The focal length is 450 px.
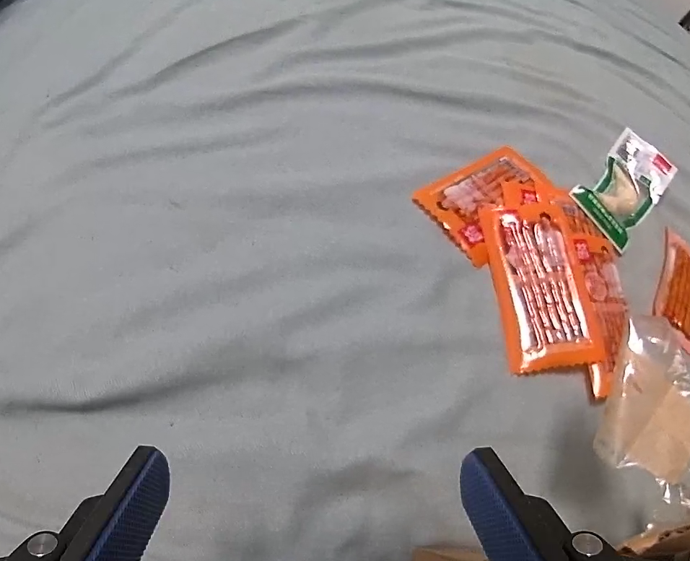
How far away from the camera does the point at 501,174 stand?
0.29 m

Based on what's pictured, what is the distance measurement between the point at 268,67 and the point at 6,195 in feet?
0.73

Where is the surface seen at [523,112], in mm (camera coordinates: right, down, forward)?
(151, -144, 338)

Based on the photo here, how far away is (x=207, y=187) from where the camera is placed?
26.1 cm

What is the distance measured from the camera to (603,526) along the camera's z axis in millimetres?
188

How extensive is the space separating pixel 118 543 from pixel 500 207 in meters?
0.26

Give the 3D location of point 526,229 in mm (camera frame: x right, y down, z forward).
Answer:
(111, -33, 257)

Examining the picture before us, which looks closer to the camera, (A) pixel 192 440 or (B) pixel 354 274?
(A) pixel 192 440

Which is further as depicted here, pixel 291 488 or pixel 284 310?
pixel 284 310

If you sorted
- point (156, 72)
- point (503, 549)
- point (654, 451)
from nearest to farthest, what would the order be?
1. point (503, 549)
2. point (654, 451)
3. point (156, 72)

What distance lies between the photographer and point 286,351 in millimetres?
216

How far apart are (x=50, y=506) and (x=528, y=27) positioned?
602mm

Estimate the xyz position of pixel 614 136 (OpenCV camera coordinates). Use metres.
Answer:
(0.252, -0.141, 0.348)

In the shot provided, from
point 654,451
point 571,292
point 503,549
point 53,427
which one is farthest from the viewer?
point 571,292

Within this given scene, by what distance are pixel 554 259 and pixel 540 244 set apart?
0.01 metres

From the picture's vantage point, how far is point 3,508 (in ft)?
0.51

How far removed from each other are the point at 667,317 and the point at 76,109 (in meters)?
0.47

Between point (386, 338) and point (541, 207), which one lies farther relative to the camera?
point (541, 207)

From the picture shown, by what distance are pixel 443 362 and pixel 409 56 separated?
0.27 m

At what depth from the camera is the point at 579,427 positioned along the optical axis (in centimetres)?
21.4

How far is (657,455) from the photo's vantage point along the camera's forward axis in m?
0.13

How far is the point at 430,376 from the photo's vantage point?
0.22 m

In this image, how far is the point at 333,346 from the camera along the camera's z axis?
22.0 centimetres
